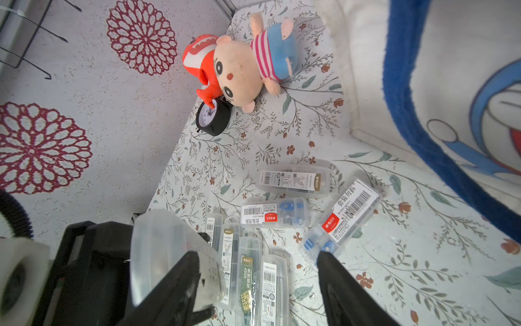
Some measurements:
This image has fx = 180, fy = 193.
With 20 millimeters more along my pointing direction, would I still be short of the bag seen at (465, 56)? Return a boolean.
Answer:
True
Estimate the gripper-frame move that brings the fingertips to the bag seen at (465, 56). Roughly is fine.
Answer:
Go 4 inches right, 4 inches up and 2 inches forward.
